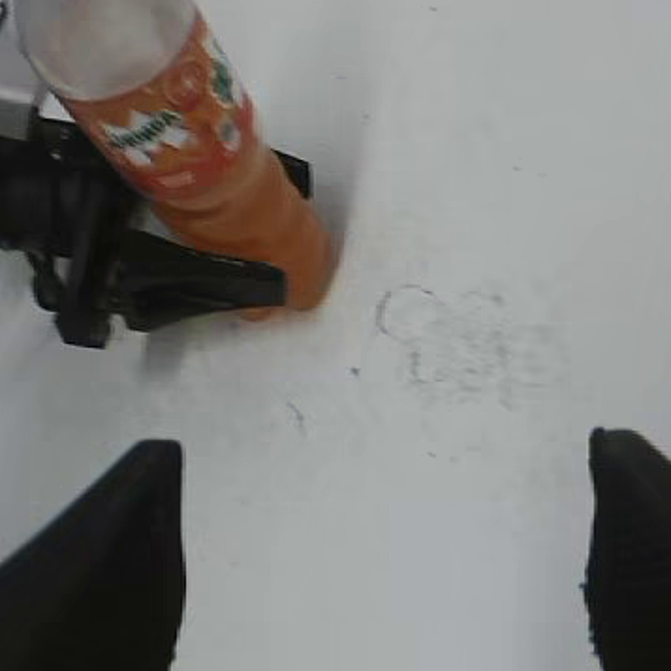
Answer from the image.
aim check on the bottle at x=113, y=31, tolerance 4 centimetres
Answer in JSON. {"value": false}
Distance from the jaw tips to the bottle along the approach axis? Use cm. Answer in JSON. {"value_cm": 21.1}
